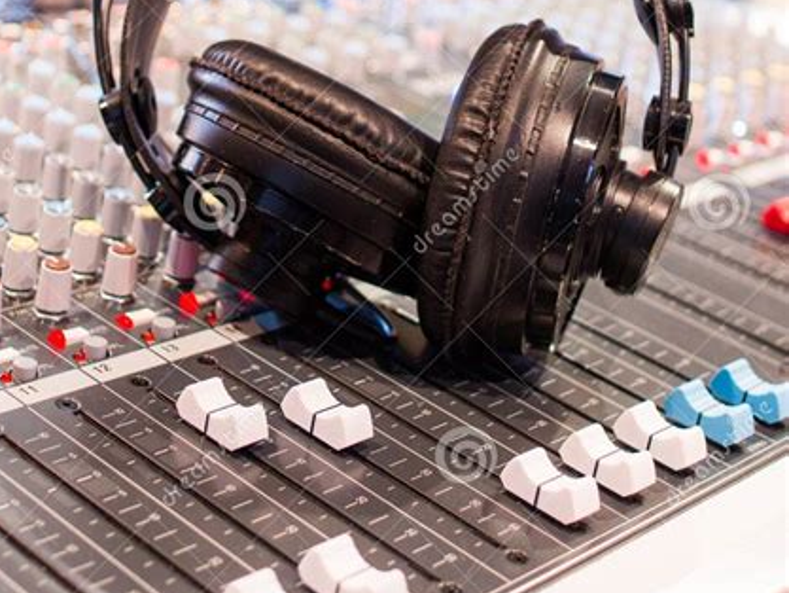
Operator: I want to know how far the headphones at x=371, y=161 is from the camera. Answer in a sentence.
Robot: Along the camera's viewing axis, the headphones at x=371, y=161 is 62.8 centimetres out.
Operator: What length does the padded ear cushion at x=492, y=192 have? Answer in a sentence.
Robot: The longest visible dimension of the padded ear cushion at x=492, y=192 is 9.2 centimetres.
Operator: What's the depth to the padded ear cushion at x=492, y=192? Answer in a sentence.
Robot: Looking through the camera, the padded ear cushion at x=492, y=192 is about 60.8 centimetres away.
